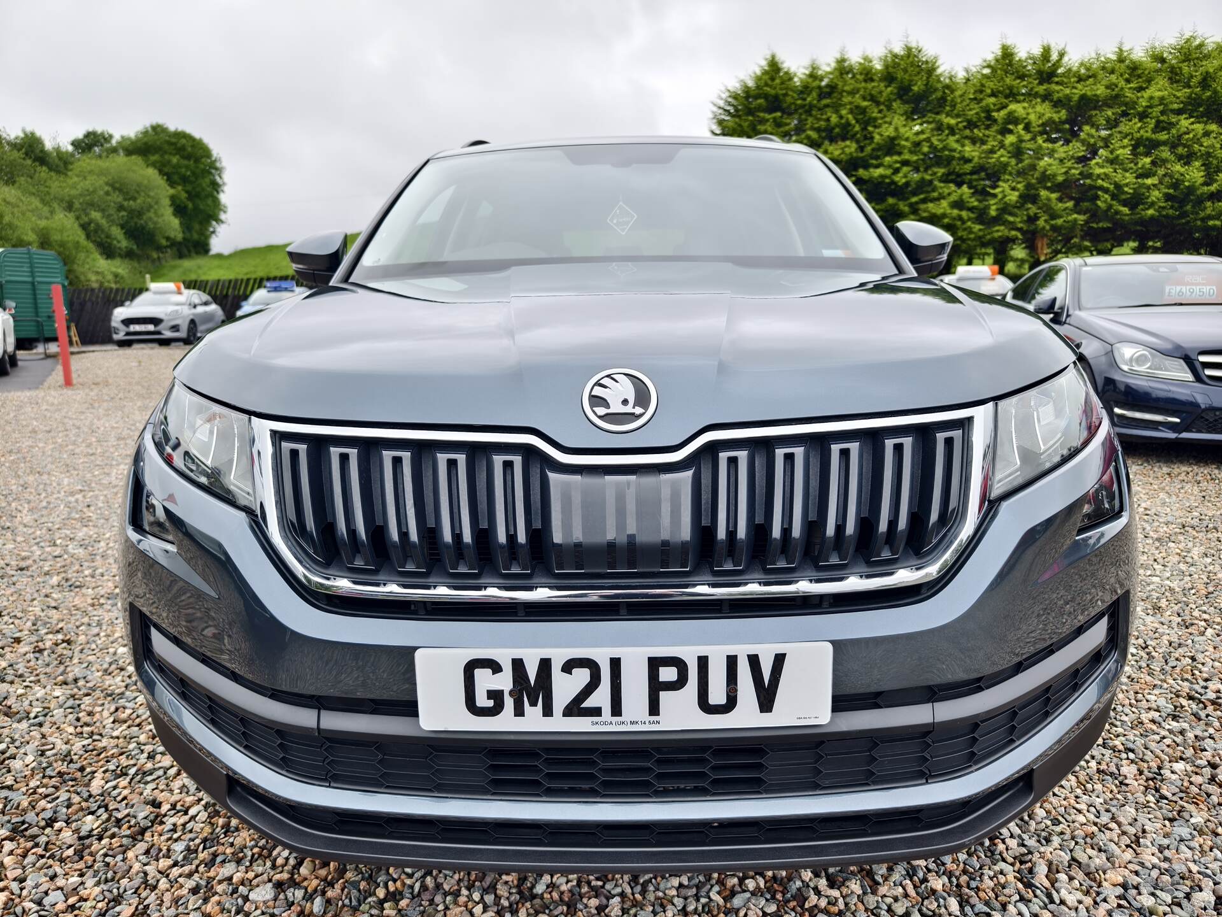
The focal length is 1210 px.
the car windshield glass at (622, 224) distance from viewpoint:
2.86m
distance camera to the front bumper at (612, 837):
1.78m
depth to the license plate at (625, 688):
1.71m
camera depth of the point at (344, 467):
1.77m
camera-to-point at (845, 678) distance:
1.73m
